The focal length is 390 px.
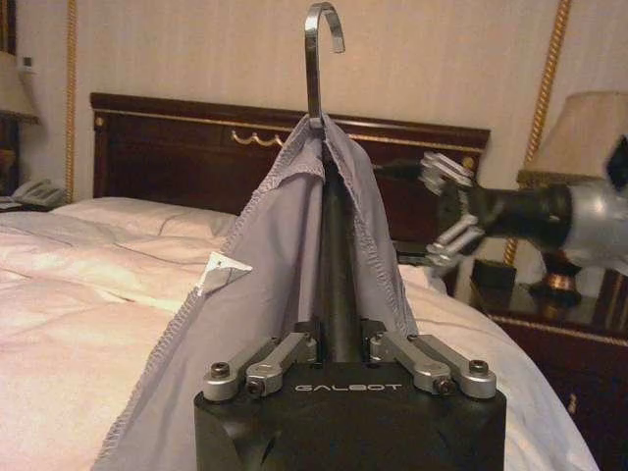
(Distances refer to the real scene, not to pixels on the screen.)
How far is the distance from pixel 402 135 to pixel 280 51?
71.4 centimetres

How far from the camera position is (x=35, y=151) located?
223.3cm

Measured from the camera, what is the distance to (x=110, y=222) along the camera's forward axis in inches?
64.07

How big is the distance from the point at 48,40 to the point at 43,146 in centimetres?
57.6

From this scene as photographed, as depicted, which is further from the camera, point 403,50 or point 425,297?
point 403,50

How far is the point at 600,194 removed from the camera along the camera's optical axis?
34.4 cm

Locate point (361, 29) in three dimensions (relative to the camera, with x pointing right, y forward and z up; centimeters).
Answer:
(20.5, 171.6, 93.8)

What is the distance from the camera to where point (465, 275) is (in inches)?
67.93

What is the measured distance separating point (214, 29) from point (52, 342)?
68.09 inches

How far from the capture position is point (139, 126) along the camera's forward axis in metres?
1.982

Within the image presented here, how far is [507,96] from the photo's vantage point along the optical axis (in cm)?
161.2

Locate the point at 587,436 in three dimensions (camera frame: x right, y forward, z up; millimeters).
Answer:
(852, 1203, -616)

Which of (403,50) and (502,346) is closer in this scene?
(502,346)

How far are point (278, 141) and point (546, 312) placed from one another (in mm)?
1297

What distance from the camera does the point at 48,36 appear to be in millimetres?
2104

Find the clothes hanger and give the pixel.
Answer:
(313,71)

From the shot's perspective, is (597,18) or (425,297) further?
(597,18)

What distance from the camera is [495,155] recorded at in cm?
165.5
